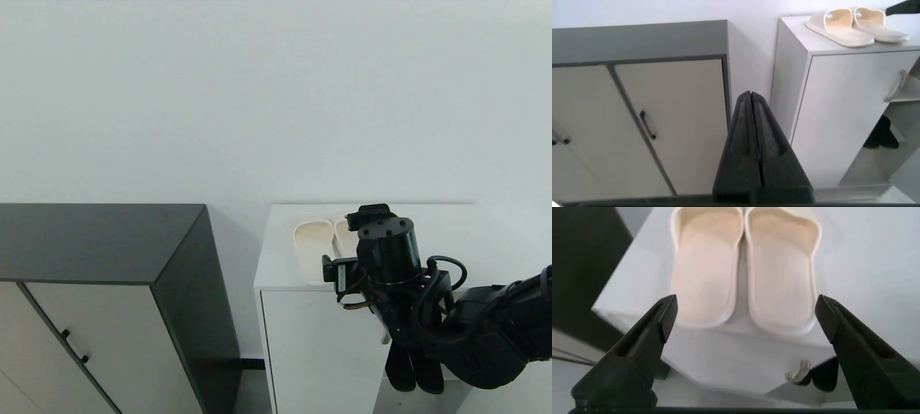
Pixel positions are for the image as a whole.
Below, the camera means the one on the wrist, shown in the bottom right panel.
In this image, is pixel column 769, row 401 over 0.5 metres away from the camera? Yes.
